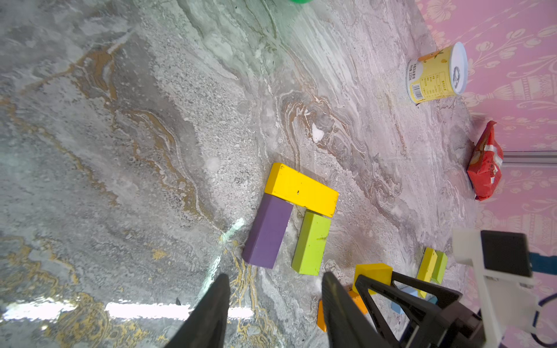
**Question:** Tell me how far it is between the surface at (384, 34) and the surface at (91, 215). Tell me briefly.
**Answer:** Just about 15.9 in.

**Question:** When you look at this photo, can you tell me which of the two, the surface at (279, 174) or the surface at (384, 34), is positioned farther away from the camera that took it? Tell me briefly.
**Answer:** That would be the surface at (384, 34).

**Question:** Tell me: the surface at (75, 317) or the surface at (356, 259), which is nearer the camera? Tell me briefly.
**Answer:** That would be the surface at (75, 317).

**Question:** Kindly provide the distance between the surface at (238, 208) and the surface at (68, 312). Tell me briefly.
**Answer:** Best guess: 4.8 in.

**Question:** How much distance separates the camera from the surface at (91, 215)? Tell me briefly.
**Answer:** 4.9 in from the camera.

